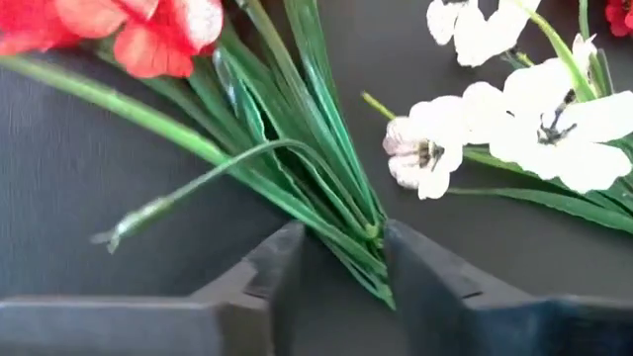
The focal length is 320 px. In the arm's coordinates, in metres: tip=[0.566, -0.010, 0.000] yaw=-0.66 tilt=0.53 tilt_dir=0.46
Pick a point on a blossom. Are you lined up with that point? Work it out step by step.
Blossom: at (422, 143)
Where the gripper would land: (348, 236)
Offset right in the picture ≈ 0.022 m
Offset up in the picture ≈ 0.031 m
Picture right, in the arm's axes = (cos(yaw), sin(yaw)) = (cos(-0.66), sin(-0.66)) = (0.790, -0.613)
Picture up, in the arm's axes = (-sin(yaw), cos(yaw)) = (0.613, 0.790)
Move = offset right × picture right + offset up × picture up = 0.022 × (0.790, -0.613) + 0.031 × (0.613, 0.790) = (0.036, 0.011) m
Target = tip + move = (0.566, -0.010) + (0.036, 0.011) = (0.602, 0.001) m
Length of the move = √(0.036² + 0.011²) = 0.038 m
Lined up (within 0.02 m)? 0.038 ≥ 0.02, so no
